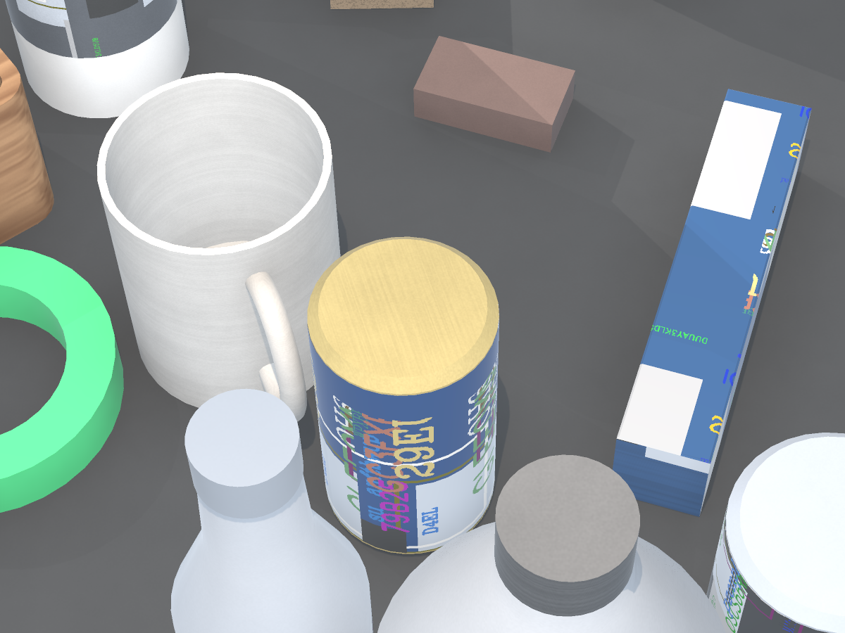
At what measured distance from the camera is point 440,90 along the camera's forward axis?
857 millimetres

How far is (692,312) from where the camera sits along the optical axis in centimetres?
75.9

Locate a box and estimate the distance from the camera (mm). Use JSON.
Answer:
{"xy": [710, 303], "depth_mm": 761}

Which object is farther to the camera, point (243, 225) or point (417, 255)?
point (243, 225)

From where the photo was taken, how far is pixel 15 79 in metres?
0.785

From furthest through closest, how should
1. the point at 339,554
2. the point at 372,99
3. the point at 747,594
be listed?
the point at 372,99, the point at 747,594, the point at 339,554

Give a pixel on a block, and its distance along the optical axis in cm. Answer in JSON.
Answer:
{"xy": [493, 93], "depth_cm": 85.6}

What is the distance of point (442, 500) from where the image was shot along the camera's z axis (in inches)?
28.12

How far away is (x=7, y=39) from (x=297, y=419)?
0.278m

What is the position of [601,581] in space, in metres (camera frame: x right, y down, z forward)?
(0.037, 0.054, 0.398)

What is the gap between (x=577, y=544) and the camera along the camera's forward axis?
1.311 feet

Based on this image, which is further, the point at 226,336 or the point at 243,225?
the point at 243,225

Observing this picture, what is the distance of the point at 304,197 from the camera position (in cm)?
78.6

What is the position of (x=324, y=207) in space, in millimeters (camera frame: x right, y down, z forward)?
(-36, -41, 721)

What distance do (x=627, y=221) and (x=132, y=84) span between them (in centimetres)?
22.7

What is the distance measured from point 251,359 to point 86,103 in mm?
179

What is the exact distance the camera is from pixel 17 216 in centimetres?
83.0

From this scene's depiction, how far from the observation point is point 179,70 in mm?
884

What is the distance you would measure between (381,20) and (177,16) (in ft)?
0.325
